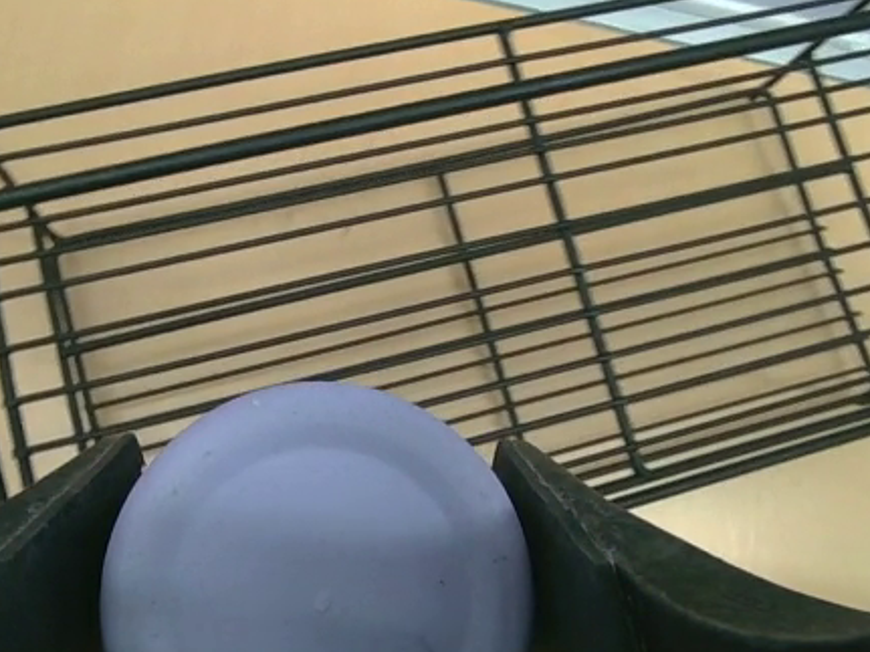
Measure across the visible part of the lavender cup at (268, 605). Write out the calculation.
Real size ~ 6.1 cm
Edges: (101, 605), (531, 605)
Apparent size = 531 - 101 = 430 px
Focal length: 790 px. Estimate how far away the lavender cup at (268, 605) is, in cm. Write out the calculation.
Distance = focal length * real size / apparent size = 790 * 6.1 / 430 = 11.2 cm
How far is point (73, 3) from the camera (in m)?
0.451
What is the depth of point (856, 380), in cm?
44.4
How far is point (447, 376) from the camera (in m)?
0.429
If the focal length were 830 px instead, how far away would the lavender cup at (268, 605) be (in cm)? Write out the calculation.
Distance = focal length * real size / apparent size = 830 * 6.1 / 430 = 11.8 cm
